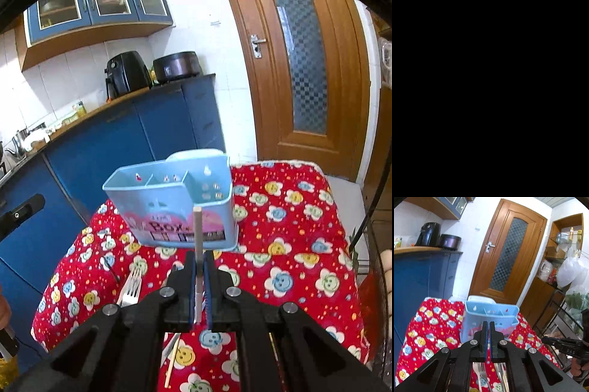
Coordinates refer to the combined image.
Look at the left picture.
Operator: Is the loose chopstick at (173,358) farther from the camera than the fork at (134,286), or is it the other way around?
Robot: the fork
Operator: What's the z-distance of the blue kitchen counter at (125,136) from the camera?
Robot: 755 millimeters
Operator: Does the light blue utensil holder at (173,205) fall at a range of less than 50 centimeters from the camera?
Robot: yes
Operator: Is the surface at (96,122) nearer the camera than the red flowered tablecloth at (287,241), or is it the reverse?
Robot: the red flowered tablecloth at (287,241)
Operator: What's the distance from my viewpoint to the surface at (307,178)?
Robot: 362 millimeters
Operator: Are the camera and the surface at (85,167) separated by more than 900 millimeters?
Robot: no
